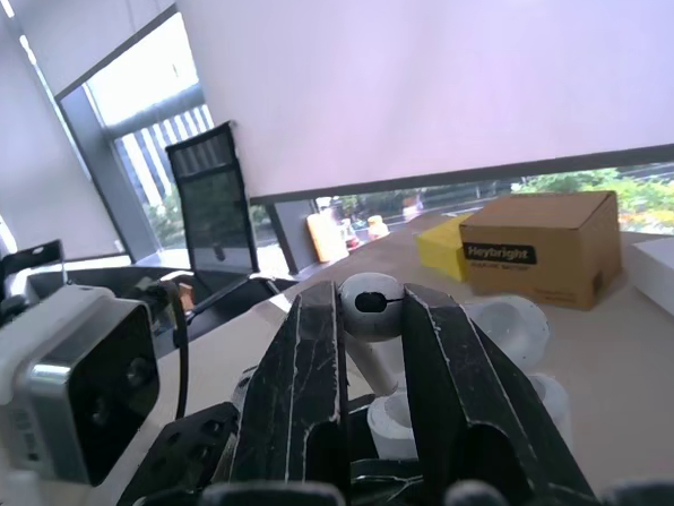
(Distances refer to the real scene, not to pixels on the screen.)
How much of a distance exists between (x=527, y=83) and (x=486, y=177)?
7.36 inches

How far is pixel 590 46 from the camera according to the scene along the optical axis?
657 millimetres

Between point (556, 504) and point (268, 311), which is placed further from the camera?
point (268, 311)

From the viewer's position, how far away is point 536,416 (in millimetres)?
60

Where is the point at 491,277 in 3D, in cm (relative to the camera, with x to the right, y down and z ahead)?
(17.8, 2.9, 50.4)

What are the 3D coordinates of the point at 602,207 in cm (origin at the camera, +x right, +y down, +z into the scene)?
(27.9, -4.7, 45.7)

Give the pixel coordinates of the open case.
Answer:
(516, 332)

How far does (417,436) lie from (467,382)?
19 mm

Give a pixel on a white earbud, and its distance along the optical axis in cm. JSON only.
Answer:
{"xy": [369, 303], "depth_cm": 9.6}

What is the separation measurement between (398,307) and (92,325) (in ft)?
0.30

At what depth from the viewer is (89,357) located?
11.9 cm

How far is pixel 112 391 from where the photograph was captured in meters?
0.13

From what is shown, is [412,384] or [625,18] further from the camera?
[625,18]

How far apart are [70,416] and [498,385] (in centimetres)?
10.5

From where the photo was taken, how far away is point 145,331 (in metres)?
0.15

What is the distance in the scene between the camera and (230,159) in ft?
4.21

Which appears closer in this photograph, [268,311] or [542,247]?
[542,247]

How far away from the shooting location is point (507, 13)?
2.363 feet

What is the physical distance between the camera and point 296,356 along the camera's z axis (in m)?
0.07
